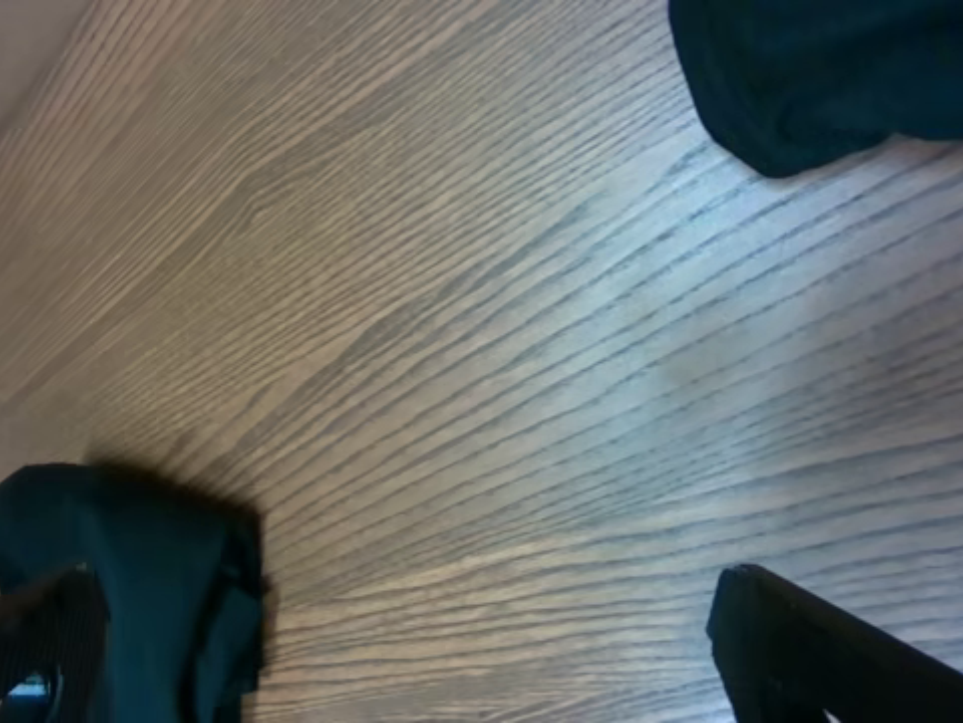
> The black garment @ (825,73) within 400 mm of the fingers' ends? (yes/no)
Yes.
